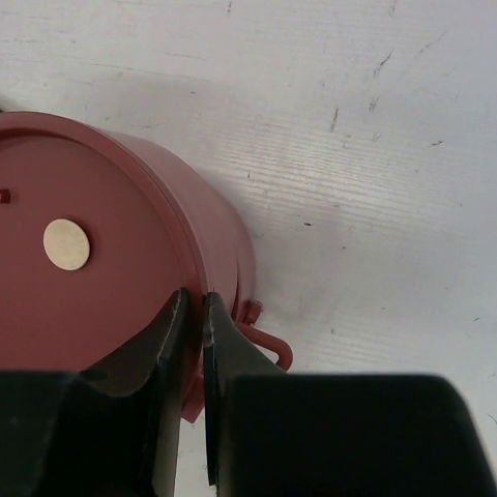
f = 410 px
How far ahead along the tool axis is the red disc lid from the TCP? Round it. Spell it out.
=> four centimetres
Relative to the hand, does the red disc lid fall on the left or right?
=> left
